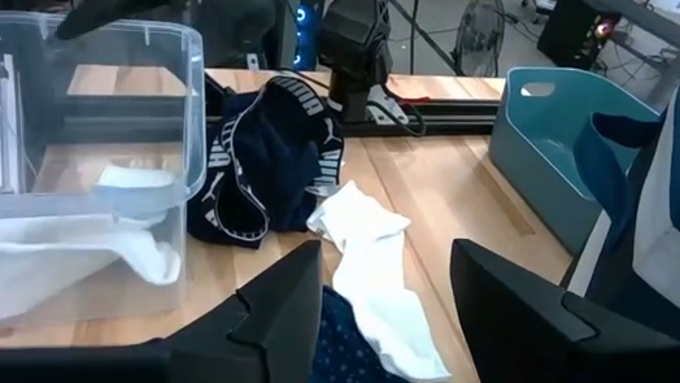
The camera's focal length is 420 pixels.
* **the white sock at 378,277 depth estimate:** 41 centimetres.
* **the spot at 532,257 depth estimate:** 47 centimetres.
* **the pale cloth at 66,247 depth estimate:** 28 centimetres.
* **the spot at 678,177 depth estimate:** 15 centimetres.
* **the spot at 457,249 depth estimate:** 10 centimetres.
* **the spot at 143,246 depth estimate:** 30 centimetres.
